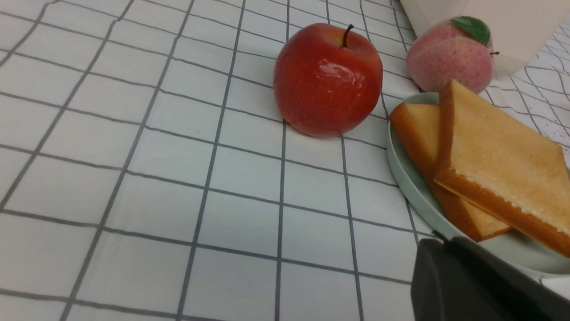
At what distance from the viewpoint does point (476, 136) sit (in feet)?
0.982

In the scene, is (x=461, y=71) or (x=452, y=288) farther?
(x=461, y=71)

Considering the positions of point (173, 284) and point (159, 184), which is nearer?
point (173, 284)

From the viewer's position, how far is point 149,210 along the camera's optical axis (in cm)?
21.7

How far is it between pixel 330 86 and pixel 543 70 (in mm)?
442

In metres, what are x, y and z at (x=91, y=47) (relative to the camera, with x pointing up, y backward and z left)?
(0.085, -0.292, 0.142)

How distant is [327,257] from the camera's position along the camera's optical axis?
0.236 meters

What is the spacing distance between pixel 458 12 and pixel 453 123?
160 mm

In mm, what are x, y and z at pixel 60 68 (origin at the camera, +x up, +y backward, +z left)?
(64, -267, 150)

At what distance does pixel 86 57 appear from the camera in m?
0.283

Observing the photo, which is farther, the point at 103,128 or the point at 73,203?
the point at 103,128

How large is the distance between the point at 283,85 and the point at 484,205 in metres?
0.157

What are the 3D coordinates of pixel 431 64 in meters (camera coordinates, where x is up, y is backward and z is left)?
(0.090, -0.361, -0.128)

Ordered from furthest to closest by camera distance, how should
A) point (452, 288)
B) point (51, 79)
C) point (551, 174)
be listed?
point (551, 174)
point (51, 79)
point (452, 288)

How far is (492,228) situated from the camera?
272mm

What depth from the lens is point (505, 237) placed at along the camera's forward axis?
29.4 centimetres

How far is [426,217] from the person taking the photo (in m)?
0.276

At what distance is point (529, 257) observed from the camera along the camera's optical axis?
0.290 meters

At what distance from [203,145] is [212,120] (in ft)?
0.086

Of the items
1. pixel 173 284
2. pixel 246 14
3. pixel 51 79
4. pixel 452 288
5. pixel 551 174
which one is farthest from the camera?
pixel 246 14

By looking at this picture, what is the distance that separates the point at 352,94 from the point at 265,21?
186mm

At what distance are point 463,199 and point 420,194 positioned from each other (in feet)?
0.099

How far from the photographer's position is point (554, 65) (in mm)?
576
